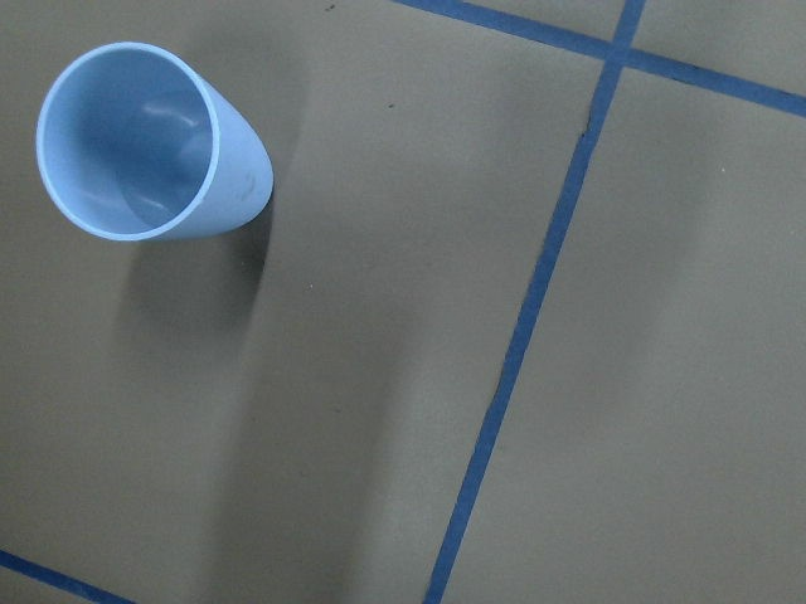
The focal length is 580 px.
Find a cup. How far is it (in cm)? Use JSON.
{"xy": [146, 156], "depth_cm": 30.5}
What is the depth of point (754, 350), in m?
0.313
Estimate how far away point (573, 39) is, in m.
0.313
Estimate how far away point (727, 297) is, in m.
0.313
